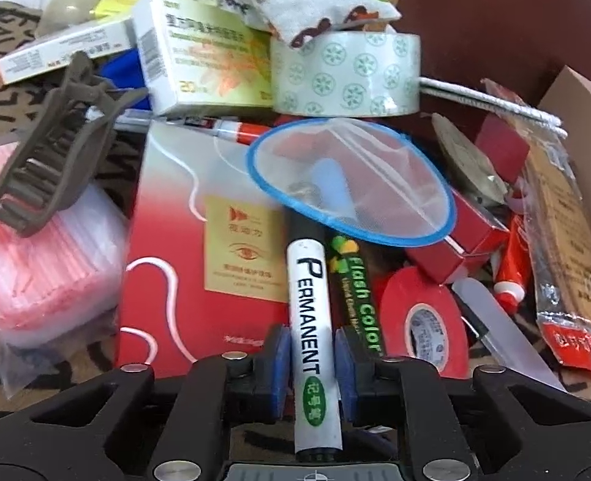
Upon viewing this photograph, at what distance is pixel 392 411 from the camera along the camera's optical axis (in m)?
0.095

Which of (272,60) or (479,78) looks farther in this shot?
(479,78)

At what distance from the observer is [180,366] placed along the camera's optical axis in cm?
14.9

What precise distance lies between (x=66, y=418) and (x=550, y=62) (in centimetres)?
50.8

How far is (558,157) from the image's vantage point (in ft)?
1.137

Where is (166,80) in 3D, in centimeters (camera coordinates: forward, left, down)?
(21.0, 6.4, -7.9)

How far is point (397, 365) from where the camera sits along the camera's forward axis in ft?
0.319

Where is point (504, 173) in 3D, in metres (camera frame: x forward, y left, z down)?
(0.296, -0.147, -0.047)

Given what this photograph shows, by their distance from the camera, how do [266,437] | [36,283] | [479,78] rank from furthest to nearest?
[479,78], [266,437], [36,283]

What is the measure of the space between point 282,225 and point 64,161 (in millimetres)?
103

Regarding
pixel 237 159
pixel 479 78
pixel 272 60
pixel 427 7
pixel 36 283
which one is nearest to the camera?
pixel 36 283

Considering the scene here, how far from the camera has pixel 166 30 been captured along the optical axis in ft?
0.686

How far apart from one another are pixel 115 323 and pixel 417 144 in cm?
17.0

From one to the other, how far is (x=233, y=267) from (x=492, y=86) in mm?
296

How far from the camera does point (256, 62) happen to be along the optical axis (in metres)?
0.269

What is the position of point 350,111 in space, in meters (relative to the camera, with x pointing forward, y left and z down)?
(0.234, -0.029, -0.068)

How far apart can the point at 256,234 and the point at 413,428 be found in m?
0.142

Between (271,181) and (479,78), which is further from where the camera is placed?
(479,78)

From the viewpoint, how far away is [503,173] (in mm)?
297

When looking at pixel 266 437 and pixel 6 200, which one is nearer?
pixel 6 200

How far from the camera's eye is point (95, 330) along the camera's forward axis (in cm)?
17.4

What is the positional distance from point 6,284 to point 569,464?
0.173 metres

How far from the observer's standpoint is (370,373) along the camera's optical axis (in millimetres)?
102
